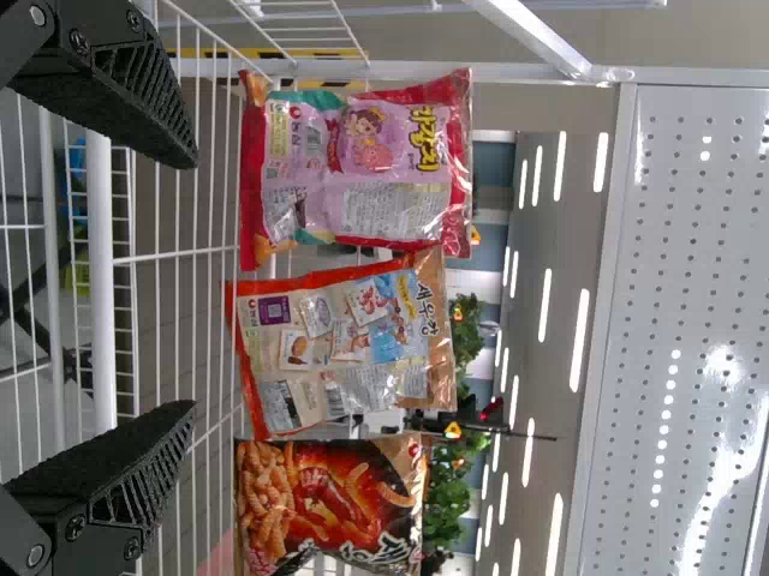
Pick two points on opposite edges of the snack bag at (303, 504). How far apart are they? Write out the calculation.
Physical size ≈ 18.5 cm
Endpoints: (237, 504), (421, 504)
Size in pixels = 421 - 237 = 184 px
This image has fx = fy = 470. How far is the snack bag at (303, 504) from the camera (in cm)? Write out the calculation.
Depth = focal length * physical size / size in pixels = 470 * 18.5 / 184 = 47.3 cm
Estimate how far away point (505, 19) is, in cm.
32.5
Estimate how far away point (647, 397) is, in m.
0.48
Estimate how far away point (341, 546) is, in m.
0.46
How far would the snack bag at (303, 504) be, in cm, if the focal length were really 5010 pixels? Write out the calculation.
Depth = focal length * physical size / size in pixels = 5010 * 18.5 / 184 = 503.7 cm
